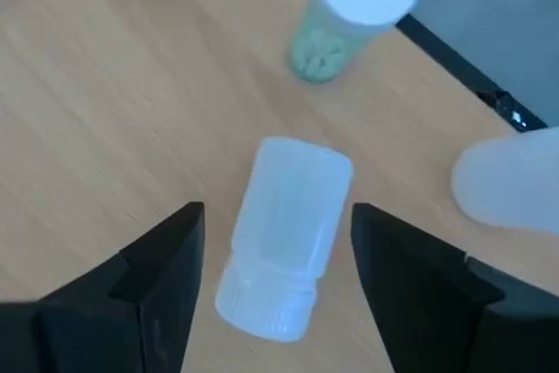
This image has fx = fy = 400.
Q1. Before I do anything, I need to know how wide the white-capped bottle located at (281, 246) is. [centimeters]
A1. 3.2 centimeters

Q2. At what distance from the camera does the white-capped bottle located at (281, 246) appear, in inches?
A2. 4.9 inches

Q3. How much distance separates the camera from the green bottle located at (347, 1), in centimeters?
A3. 10.0 centimeters

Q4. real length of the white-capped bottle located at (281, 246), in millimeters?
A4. 63 millimeters

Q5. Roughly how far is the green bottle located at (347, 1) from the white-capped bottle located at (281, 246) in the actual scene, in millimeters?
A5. 73 millimeters

